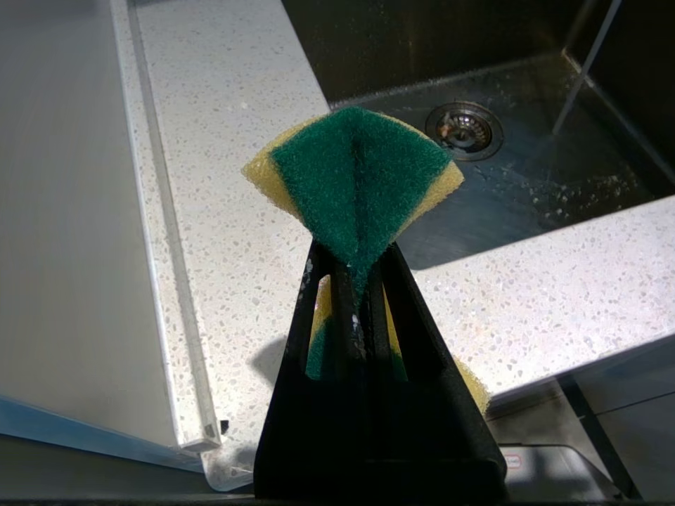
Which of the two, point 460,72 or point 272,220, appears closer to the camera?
point 272,220

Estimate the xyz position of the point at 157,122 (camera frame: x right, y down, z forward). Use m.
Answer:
(-0.160, -0.115, 0.398)

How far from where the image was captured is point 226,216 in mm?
365

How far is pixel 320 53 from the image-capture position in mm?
635

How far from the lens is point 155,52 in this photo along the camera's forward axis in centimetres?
45.5

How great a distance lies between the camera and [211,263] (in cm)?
34.3

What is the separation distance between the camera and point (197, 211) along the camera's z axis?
0.366 metres

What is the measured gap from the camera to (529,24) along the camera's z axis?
27.93 inches

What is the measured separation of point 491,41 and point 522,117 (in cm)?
12.6

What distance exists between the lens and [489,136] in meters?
0.706

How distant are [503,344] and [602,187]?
463 mm

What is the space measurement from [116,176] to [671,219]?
0.419m

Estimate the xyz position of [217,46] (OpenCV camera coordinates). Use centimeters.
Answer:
(-12.2, -21.0, 46.1)

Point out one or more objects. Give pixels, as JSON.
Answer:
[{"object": "green-and-yellow sponge", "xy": [353, 168]}]

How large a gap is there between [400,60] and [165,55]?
0.370 m

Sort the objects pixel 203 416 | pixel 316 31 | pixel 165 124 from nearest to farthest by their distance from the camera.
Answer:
1. pixel 203 416
2. pixel 165 124
3. pixel 316 31

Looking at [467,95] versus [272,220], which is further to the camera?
[467,95]

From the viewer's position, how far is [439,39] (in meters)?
0.685
